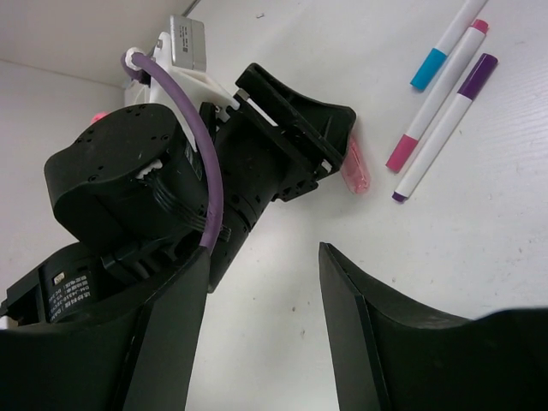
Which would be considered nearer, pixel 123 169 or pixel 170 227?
pixel 123 169

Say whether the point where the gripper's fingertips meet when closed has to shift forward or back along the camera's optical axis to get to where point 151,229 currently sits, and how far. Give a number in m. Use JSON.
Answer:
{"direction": "forward", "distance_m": 0.029}

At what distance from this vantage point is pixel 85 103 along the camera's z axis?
0.815 meters

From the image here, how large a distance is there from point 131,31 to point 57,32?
5.34 inches

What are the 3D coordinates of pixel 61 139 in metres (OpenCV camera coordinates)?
(-0.490, -0.157, 0.765)

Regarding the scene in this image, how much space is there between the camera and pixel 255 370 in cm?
42.4

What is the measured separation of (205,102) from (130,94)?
0.666 m

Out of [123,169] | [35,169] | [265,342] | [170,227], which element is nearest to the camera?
[123,169]

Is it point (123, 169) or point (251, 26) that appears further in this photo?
point (251, 26)

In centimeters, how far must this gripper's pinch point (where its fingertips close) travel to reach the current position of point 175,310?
5.7

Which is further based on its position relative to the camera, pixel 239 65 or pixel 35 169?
pixel 35 169

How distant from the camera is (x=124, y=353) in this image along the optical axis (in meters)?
0.067

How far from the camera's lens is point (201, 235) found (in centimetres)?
19.6

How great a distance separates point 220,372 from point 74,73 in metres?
0.746

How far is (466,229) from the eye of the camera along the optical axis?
248 millimetres

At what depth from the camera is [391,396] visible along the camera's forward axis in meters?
0.064

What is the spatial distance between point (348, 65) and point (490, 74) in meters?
0.131

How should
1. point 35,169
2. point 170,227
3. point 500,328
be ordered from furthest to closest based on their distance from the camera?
point 35,169 → point 170,227 → point 500,328

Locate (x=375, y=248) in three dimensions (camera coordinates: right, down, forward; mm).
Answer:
(90, 37, 304)

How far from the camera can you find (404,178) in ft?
0.906

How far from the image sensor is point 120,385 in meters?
0.066

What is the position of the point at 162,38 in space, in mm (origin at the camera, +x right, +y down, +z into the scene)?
(-76, -114, 225)

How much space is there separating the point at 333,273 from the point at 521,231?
18.4 cm

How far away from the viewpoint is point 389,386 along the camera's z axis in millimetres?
62

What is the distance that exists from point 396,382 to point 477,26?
0.274 meters

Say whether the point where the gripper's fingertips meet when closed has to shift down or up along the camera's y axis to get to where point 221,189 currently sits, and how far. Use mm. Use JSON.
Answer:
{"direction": "up", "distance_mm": 29}

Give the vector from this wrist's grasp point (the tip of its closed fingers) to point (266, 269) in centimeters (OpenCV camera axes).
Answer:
(-0.6, 5.5, 26.3)
